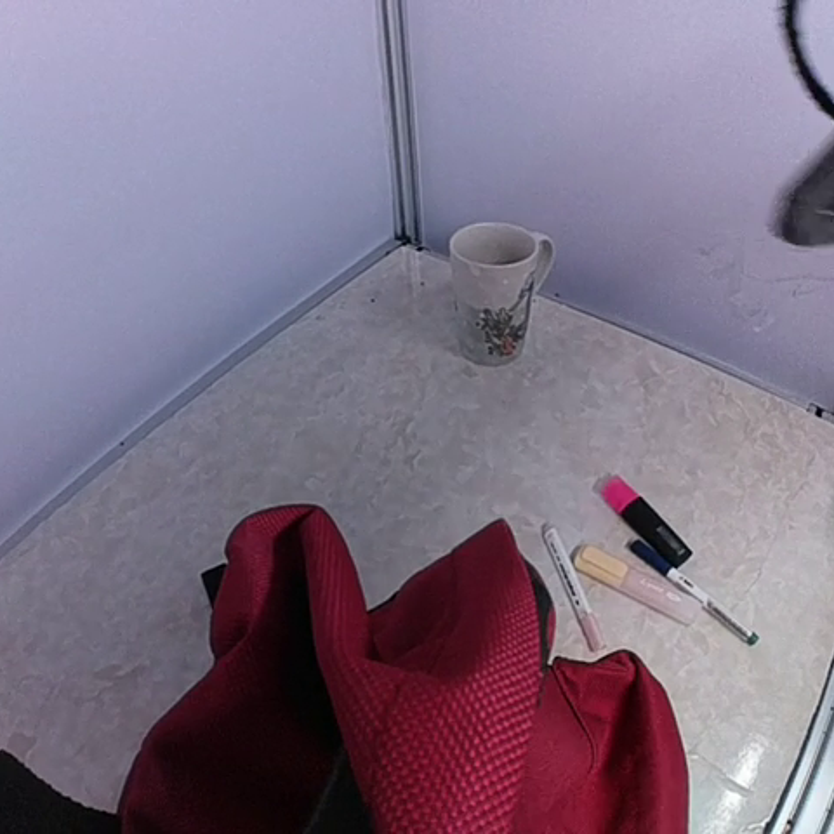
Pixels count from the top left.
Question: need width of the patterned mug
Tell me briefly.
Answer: My estimate is 9.0 centimeters.

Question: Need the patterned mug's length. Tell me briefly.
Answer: close to 15.8 centimeters

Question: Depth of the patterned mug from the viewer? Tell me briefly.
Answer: Somewhere near 61.1 centimeters.

